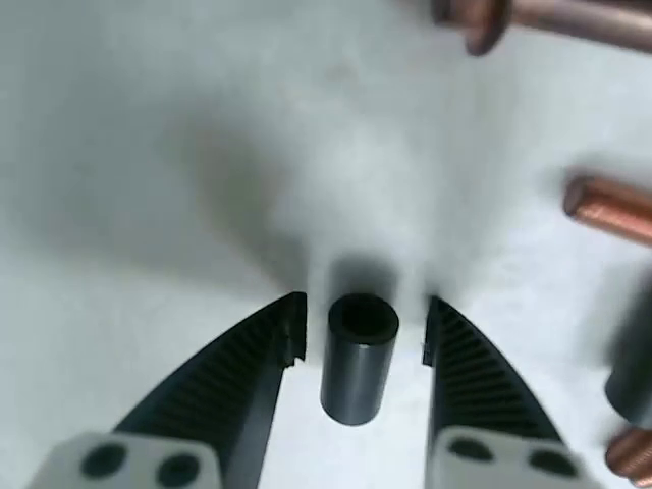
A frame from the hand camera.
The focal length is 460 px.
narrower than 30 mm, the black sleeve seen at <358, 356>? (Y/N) Y
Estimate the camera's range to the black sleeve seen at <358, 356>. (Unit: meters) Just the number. 0.121
